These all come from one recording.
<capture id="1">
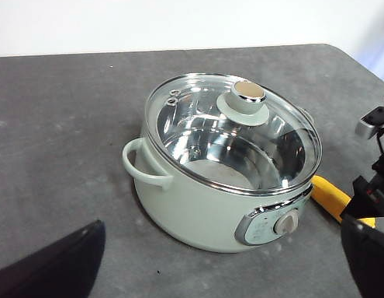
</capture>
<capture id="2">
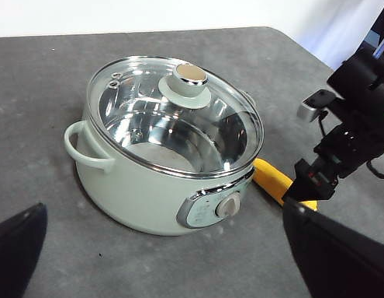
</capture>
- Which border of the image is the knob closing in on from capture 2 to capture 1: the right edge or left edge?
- Right edge.
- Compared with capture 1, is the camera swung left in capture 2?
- No.
